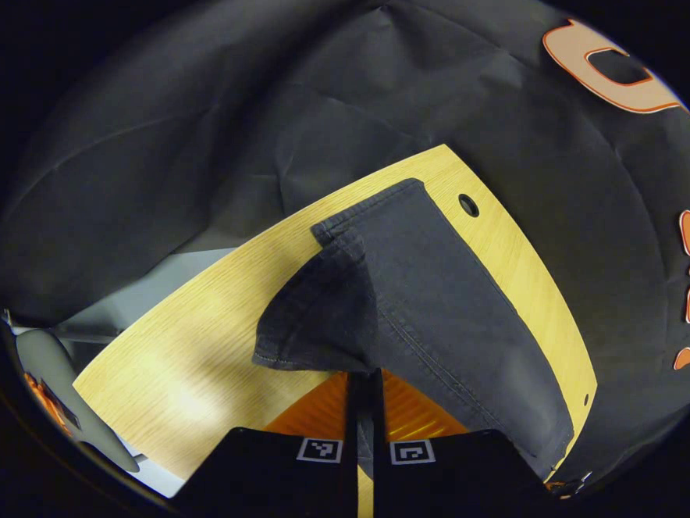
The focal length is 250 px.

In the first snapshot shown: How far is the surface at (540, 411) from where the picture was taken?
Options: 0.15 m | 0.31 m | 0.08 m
0.31 m
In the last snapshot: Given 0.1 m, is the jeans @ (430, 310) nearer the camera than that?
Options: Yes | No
No
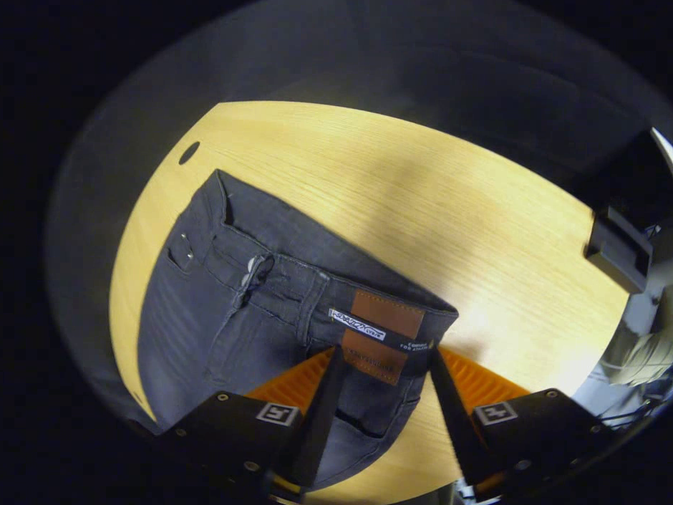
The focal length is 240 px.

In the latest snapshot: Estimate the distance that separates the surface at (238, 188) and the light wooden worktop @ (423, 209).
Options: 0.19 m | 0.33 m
0.19 m
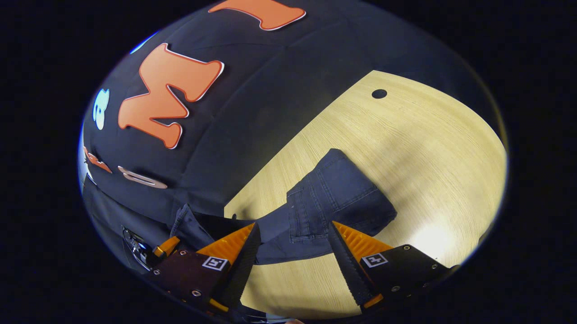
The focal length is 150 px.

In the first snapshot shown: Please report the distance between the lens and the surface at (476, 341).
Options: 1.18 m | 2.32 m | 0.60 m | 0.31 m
0.31 m
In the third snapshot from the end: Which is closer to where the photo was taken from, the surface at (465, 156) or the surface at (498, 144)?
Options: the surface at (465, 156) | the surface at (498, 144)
the surface at (498, 144)
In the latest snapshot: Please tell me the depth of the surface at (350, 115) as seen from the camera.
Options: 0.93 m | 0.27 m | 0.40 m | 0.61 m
0.40 m
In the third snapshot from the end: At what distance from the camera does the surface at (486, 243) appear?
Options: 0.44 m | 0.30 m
0.44 m
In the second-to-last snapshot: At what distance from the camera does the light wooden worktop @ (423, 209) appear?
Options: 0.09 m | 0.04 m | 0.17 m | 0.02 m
0.17 m
